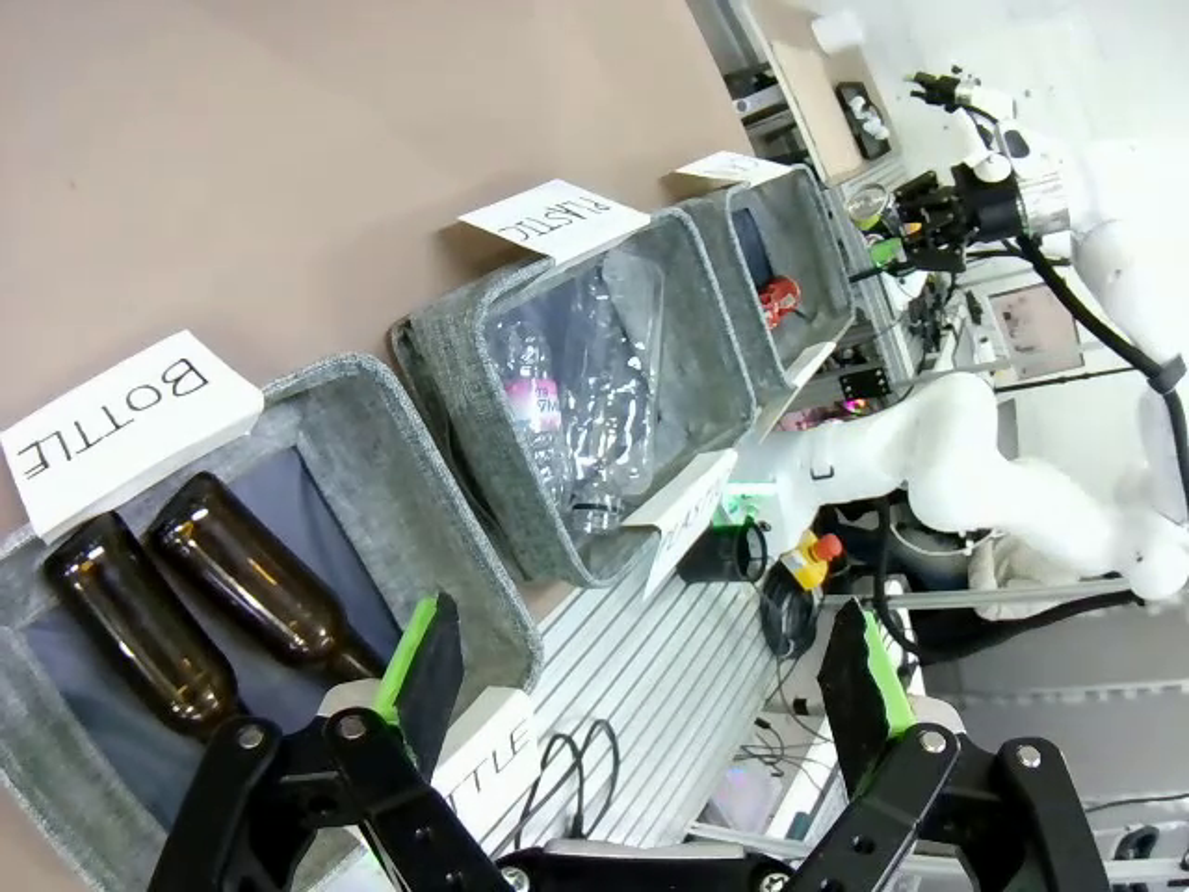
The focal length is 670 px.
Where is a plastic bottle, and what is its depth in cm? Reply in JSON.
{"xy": [526, 367], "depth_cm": 54.1}
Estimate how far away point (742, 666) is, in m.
0.990
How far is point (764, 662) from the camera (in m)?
1.043
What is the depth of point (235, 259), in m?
0.379
